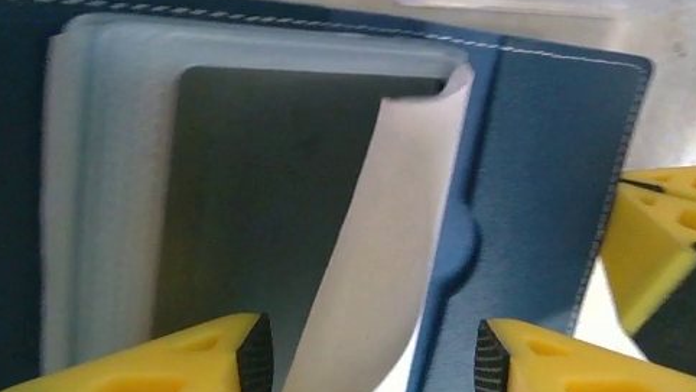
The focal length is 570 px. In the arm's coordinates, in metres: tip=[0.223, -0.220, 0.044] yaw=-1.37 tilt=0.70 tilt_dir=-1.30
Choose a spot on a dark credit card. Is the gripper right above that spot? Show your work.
Dark credit card: pixel (266, 204)
Spot straight below the gripper: (316, 293)
Gap right in the image: about -0.009 m
Gap up in the image: about 0.022 m
Image right, in the arm's axes = (cos(yaw), sin(yaw)) = (cos(-1.37), sin(-1.37)) = (0.199, -0.980)
Image up, in the arm's axes = (-sin(yaw), cos(yaw)) = (0.980, 0.199)
Move = gap right * image right + gap up * image up = -0.009 * (0.199, -0.980) + 0.022 * (0.980, 0.199) = (0.020, 0.013) m
Goal = tip + move = (0.223, -0.220) + (0.020, 0.013) = (0.243, -0.207) m
Distance to move = sqrt(0.020^2 + 0.013^2) = 0.024 m
Lined up (within 0.02 m)? 0.024 >= 0.02, so no
